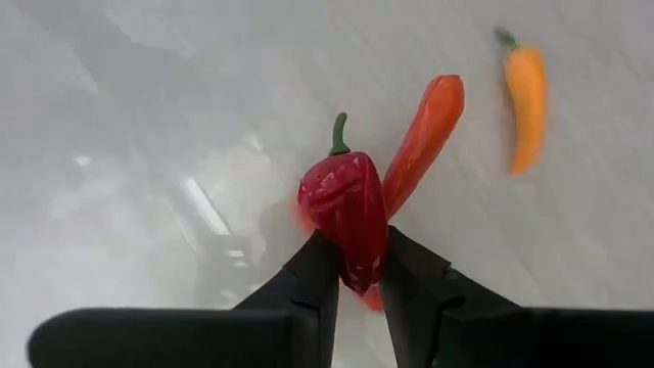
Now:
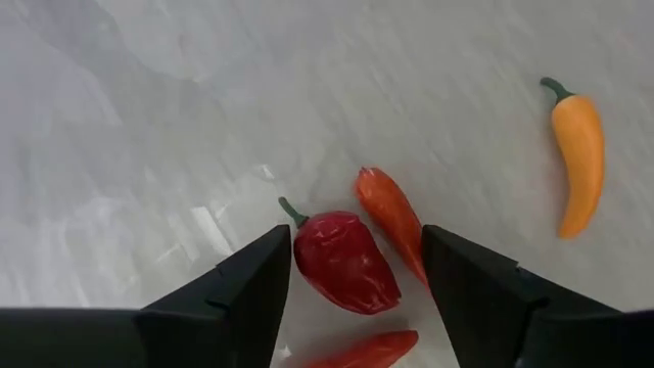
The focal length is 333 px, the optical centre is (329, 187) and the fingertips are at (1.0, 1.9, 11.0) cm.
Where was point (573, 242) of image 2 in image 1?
[521, 177]
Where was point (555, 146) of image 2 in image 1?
[506, 93]
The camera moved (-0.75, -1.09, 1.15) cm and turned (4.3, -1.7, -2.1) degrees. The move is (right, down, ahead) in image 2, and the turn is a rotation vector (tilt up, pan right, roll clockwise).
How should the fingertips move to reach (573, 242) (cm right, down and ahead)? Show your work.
In image 1: (521, 177)
Lens distortion: small
With the camera's turn undone = (521, 177) rotated by (-4.3, 1.7, 2.1) degrees = (534, 209)
Parallax in x = 534 - 573 = -39 px
Pixels from centre = 534 - 329 = 205 px
Depth = (focal length * move right - pixels from centre * move ahead) / parallax = (333 * (-0.75) - 205 * 1.15) / (-39) = (-249.75 - 235.75) / (-39) = -485.5 / (-39) = 12.4 cm
Right of the camera = (x - centre x) * depth / focal length = (573 - 329) * 12.4 / 333 = 9.1 cm
Down from the camera = (y - centre y) * depth / focal length = (242 - 187) * 12.4 / 333 = 2.0 cm
Offset = (right, down, depth) - fingertips = (9.1, 2.0, 12.4) - (1.0, 1.9, 11.0) = (8.1, 0.1, 1.4) cm
Between the fingers? no
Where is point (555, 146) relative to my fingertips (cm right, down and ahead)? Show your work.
In image 1: (506, 93)
Lens distortion: small
With the camera's turn undone = (506, 93) rotated by (-4.3, 1.7, 2.1) degrees = (519, 125)
Parallax in x = 519 - 555 = -36 px
Pixels from centre = 519 - 329 = 190 px
Depth = (focal length * move right - pixels from centre * move ahead) / parallax = (333 * (-0.75) - 190 * 1.15) / (-36) = (-249.75 - 218.5) / (-36) = -468.25 / (-36) = 13.0 cm
Right of the camera = (x - centre x) * depth / focal length = (555 - 329) * 13.0 / 333 = 8.8 cm
Down from the camera = (y - centre y) * depth / focal length = (146 - 187) * 13.0 / 333 = -1.6 cm
Offset = (right, down, depth) - fingertips = (8.8, -1.6, 13.0) - (1.0, 1.9, 11.0) = (7.8, -3.5, 2.0) cm
Between the fingers? no
